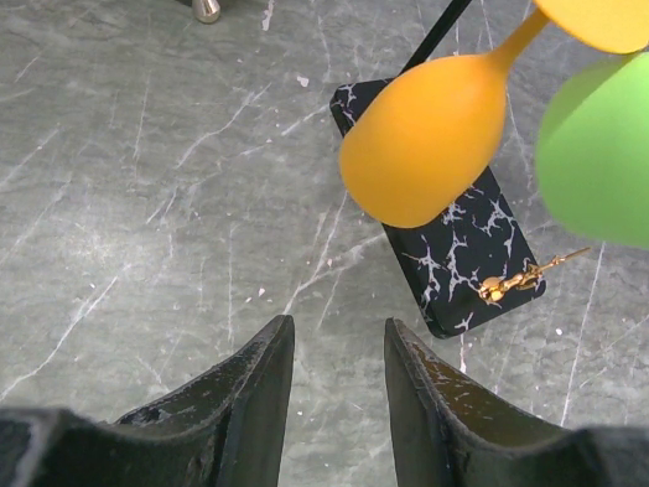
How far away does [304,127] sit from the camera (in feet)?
1.542

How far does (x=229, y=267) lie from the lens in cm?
39.8

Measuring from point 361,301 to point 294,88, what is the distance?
21.9 cm

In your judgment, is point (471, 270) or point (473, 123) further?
point (471, 270)

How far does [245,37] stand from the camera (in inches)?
19.10

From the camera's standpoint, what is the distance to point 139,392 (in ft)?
1.130

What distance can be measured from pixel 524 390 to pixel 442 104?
1.021 ft

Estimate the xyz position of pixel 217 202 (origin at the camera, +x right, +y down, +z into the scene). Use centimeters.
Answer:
(-9.0, -3.4, 41.5)

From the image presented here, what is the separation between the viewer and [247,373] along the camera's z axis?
0.097 meters

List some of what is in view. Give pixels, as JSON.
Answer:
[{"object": "orange wine glass", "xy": [425, 135]}]

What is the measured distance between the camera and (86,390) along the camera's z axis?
1.096ft

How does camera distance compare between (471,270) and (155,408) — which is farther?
(471,270)

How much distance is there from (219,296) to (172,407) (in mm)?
312

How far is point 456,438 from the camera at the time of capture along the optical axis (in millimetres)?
67

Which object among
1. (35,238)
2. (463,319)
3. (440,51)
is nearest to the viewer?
(35,238)

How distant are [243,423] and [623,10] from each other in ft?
0.707

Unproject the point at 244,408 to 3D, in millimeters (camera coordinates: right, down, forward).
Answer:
(-14, 28, 82)

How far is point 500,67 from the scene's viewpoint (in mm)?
239
